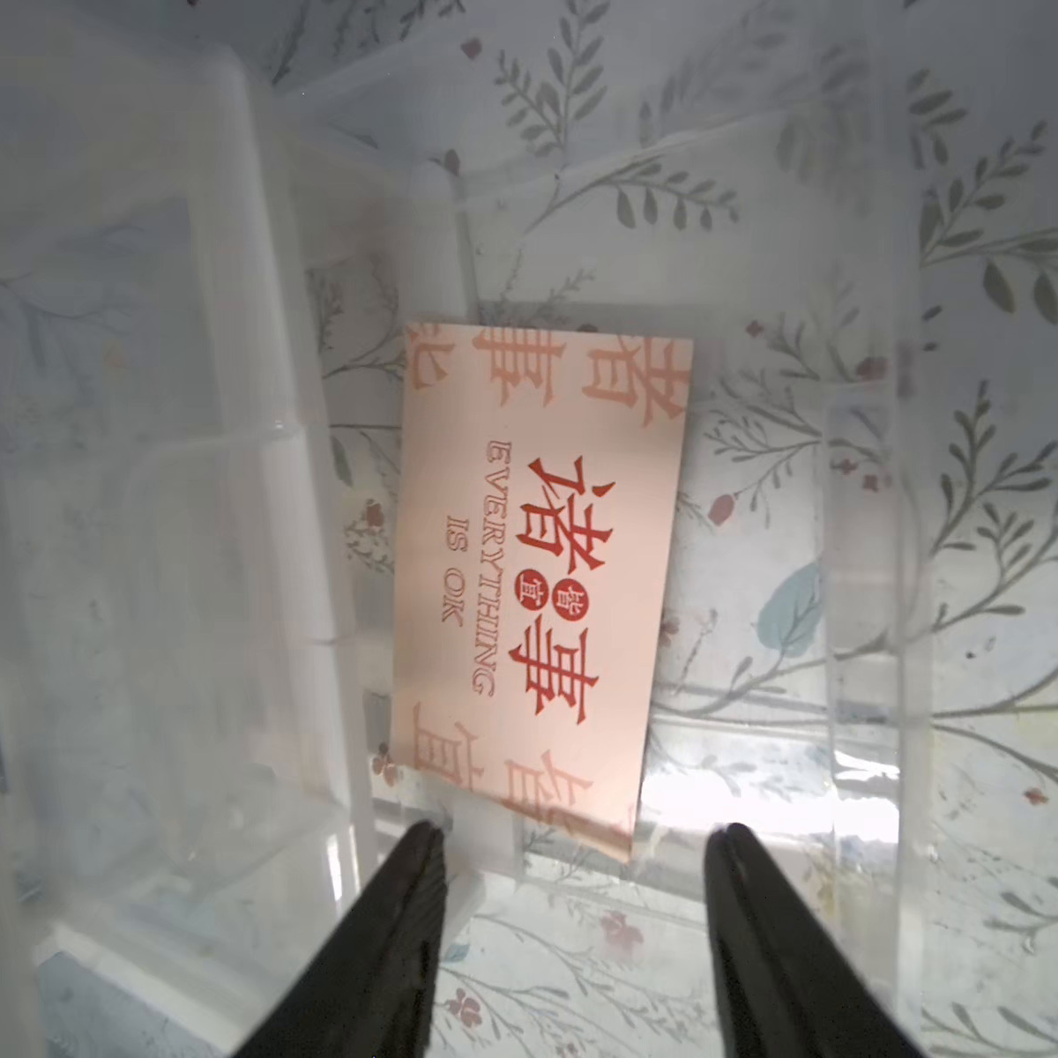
Lengthwise, the pale peach postcard comes in at around 15 cm.
The pale peach postcard appears at a camera distance of 18 cm.
